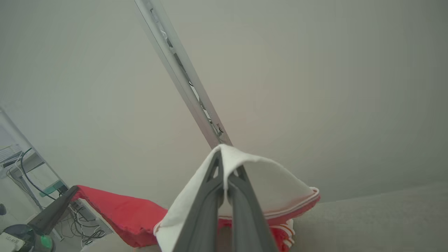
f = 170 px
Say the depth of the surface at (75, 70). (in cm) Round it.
59 cm

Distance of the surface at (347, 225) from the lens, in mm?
253 mm

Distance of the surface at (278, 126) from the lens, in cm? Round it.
49 cm

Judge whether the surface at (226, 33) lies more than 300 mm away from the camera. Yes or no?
yes

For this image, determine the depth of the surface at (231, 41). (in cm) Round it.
43 cm

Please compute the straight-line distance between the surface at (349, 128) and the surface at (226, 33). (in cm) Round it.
39 cm

